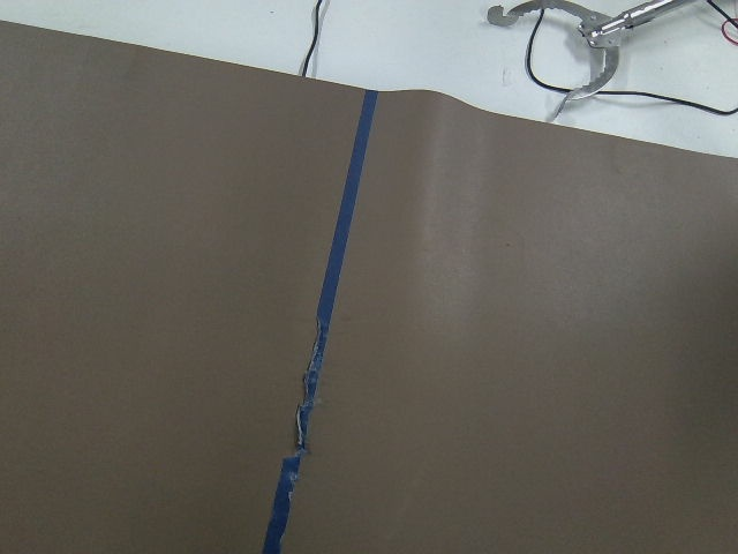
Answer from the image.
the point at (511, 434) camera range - 34.1 centimetres
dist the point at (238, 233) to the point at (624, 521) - 31.2 centimetres
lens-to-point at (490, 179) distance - 41.1 centimetres
